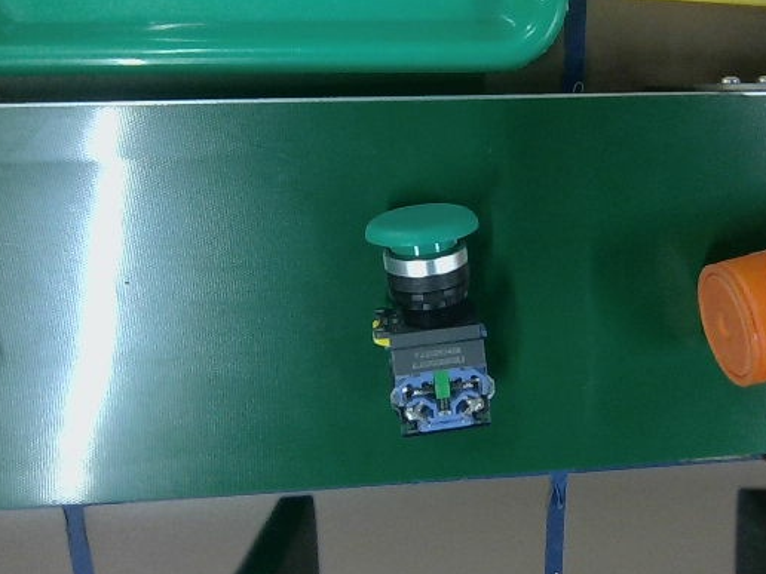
**Question:** Sanity check: how long is the green button at [426, 229] really (centimetres)? Reply in plain English.
**Answer:** The estimate for the length of the green button at [426, 229] is 3.7 centimetres.

